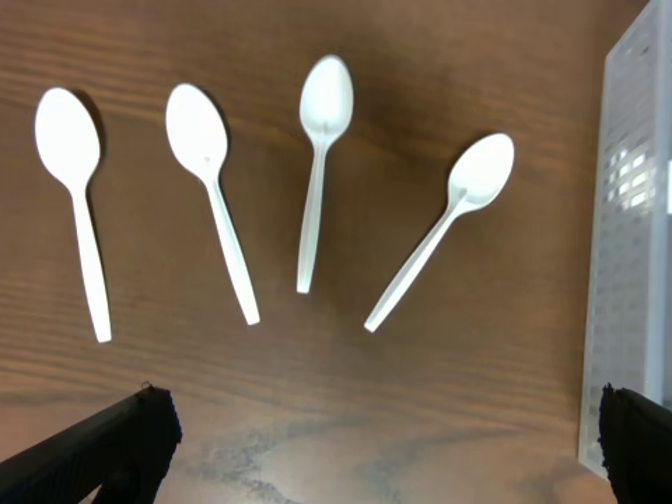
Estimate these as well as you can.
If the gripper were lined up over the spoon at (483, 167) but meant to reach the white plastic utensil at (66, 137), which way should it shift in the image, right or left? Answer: left
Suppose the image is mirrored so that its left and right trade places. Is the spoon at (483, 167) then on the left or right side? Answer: left
